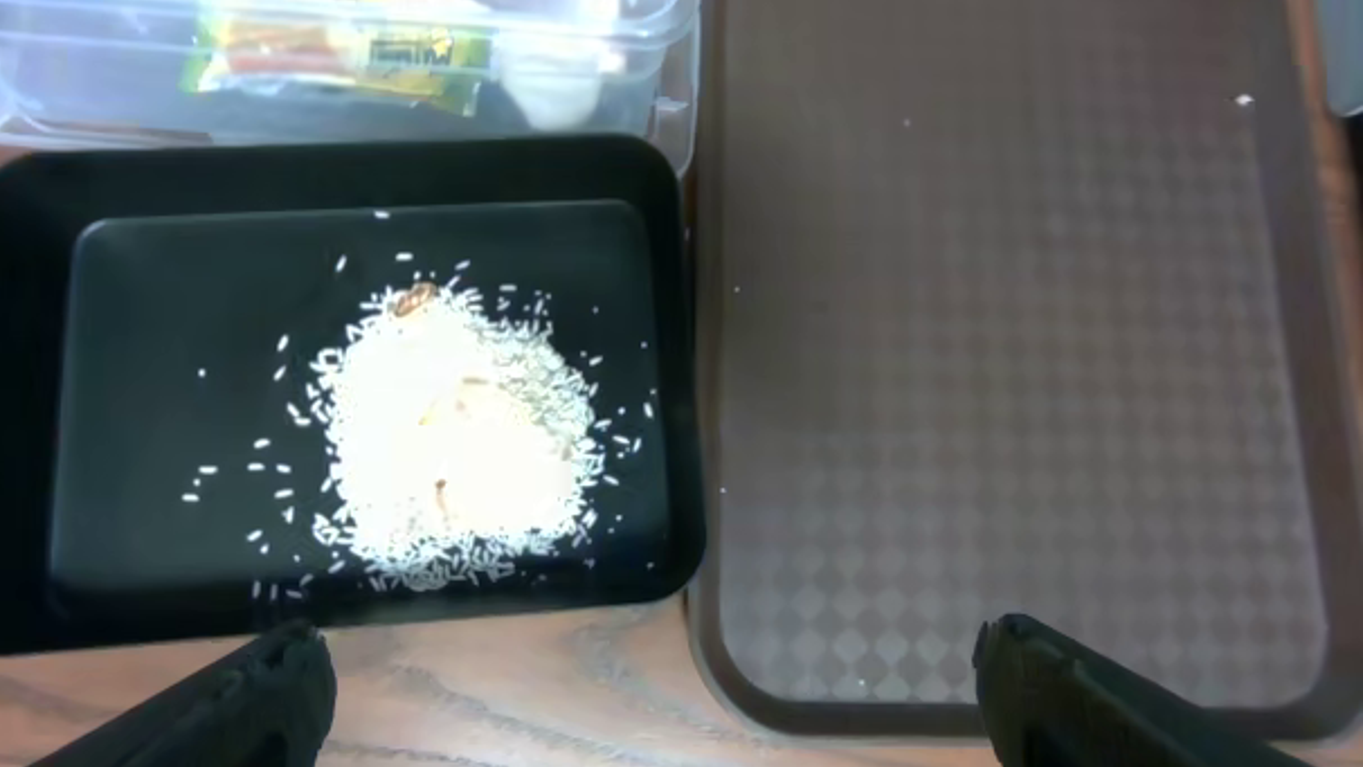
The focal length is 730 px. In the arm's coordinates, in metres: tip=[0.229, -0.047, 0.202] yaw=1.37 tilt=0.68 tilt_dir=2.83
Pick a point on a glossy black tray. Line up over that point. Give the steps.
Glossy black tray: pixel (14, 399)
Where the gripper would land: (599, 594)
Offset right in the picture ≈ -0.228 m
Offset up in the picture ≈ 0.070 m
Picture right, in the arm's axes = (cos(yaw), sin(yaw)) = (cos(1.37), sin(1.37)) = (0.199, 0.980)
Picture up, in the arm's axes = (-sin(yaw), cos(yaw)) = (-0.980, 0.199)
Move = offset right · picture right + offset up · picture up = -0.228 · (0.199, 0.980) + 0.070 · (-0.980, 0.199) = (-0.114, -0.210) m
Target = tip + move = (0.229, -0.047) + (-0.114, -0.210) = (0.115, -0.257) m
Length of the move = √((-0.114)² + (-0.210)²) = 0.239 m
Already lined up (within 0.02 m)? 0.239 ≥ 0.02, so no
